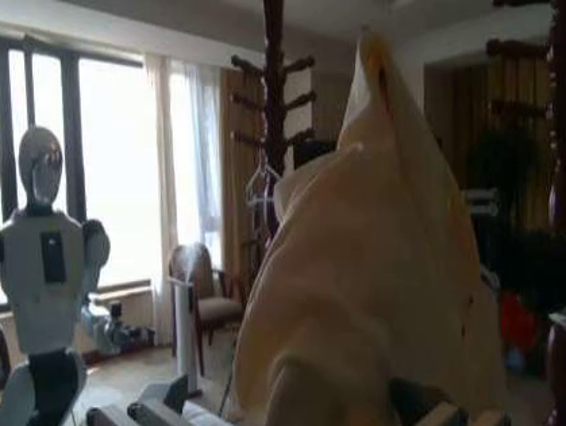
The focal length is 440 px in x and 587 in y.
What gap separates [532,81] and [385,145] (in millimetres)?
5088

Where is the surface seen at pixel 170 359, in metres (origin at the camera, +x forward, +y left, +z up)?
(4.304, 1.124, -1.095)

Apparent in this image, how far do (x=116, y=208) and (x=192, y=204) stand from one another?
848 mm

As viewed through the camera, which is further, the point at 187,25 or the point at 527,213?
the point at 527,213

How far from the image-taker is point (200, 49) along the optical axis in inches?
165.00

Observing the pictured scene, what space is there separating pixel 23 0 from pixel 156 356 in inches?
103.01

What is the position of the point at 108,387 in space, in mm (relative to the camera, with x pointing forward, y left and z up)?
(3642, 1491, -1117)

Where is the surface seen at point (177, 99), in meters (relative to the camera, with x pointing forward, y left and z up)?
(5.077, 1.219, 0.975)

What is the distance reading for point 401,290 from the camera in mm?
232

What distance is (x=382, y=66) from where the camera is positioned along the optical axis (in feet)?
0.93

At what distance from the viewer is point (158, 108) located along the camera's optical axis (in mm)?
4821

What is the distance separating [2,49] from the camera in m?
3.97

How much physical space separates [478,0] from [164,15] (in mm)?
2804

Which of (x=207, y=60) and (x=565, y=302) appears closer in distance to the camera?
(x=565, y=302)

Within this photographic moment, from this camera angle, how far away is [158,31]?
3747mm

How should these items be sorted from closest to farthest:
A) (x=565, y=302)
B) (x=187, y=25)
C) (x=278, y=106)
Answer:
1. (x=565, y=302)
2. (x=278, y=106)
3. (x=187, y=25)

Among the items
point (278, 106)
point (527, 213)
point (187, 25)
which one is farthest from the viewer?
point (527, 213)

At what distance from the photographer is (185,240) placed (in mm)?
4980

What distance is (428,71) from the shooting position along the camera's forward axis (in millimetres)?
4933

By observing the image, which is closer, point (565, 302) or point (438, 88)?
point (565, 302)

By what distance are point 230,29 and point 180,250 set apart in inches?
65.09

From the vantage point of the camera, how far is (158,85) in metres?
4.84

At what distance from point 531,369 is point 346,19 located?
294.2cm
